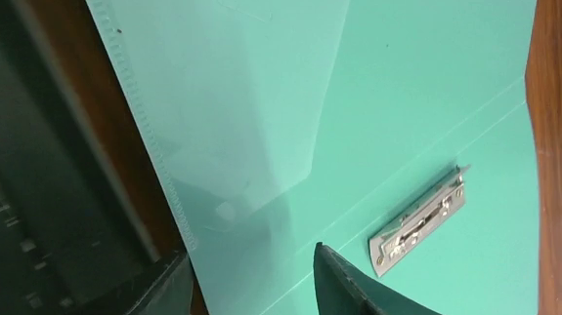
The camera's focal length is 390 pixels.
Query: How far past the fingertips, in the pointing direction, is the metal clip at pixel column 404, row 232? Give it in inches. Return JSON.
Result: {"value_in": 2.5}
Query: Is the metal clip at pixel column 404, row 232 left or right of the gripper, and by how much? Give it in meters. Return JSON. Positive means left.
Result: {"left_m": -0.096}
